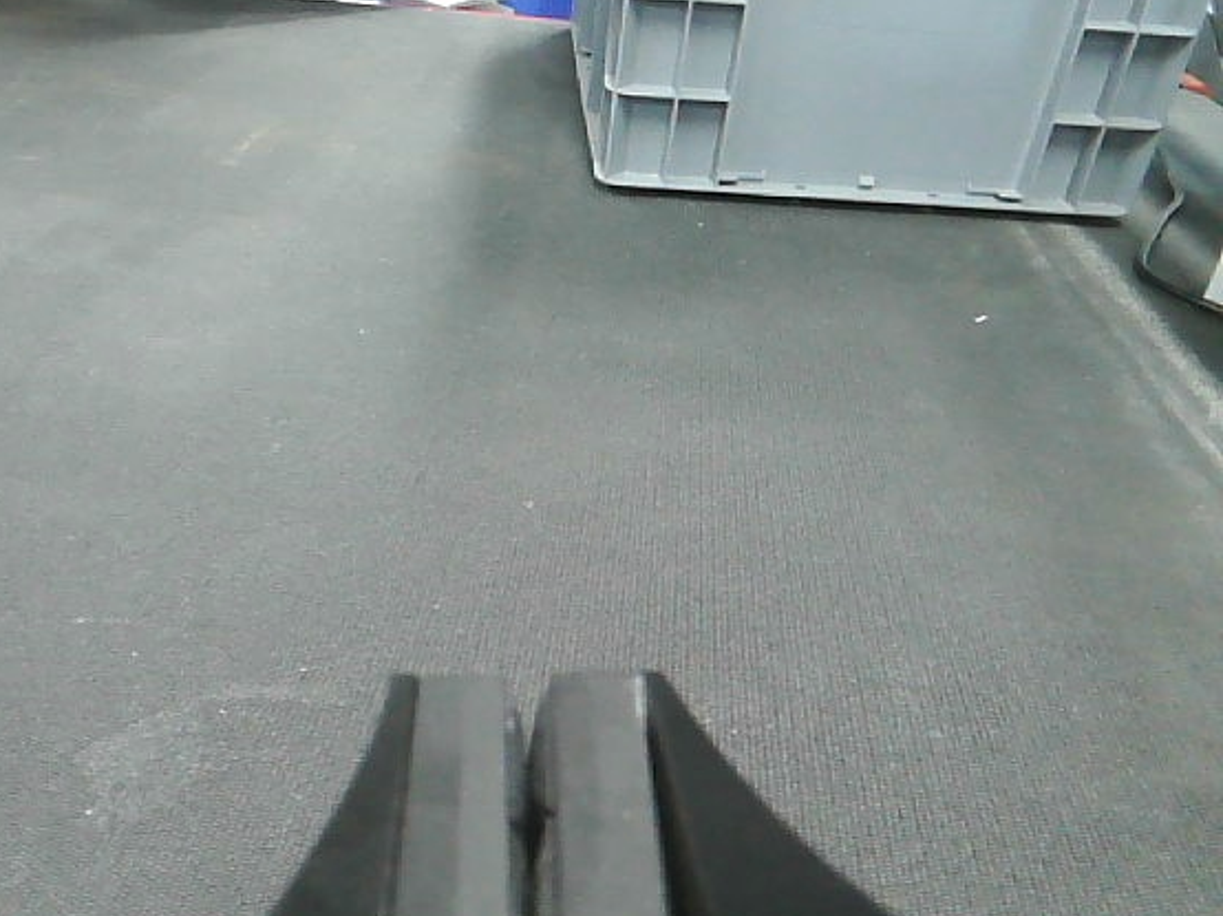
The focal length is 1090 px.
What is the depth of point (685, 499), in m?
0.467
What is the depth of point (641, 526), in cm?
44.8
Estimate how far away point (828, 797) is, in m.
0.332
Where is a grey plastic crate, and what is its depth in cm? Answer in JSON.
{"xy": [1009, 84], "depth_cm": 73.5}
